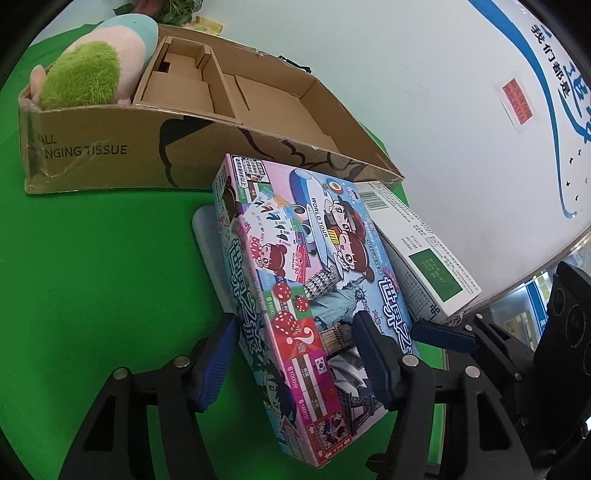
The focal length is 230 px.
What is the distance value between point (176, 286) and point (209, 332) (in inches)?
1.56

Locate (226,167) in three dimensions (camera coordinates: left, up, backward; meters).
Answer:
(0.042, 0.053, -0.128)

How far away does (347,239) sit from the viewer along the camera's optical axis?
15.9 centimetres

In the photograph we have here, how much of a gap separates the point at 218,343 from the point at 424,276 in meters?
0.165

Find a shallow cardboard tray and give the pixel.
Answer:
(111,148)

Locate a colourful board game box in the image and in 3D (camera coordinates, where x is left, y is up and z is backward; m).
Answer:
(318, 266), at (-0.014, -0.006, -0.133)

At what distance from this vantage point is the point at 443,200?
3.558ft

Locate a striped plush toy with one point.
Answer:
(96, 70)

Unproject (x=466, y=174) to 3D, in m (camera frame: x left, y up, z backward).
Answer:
(-0.927, 0.436, -0.919)

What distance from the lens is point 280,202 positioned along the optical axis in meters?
0.136

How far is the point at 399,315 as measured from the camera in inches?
6.32

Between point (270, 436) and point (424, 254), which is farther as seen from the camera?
point (424, 254)

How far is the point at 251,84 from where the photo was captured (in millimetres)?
376

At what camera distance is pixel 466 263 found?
1.425 metres

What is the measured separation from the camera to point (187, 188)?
18.4 centimetres

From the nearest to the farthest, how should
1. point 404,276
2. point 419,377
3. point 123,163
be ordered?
1. point 419,377
2. point 123,163
3. point 404,276

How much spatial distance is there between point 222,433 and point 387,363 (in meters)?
0.117

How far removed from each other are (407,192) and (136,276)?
1267mm

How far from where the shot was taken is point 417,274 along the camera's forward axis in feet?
0.557

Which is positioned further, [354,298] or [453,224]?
[453,224]
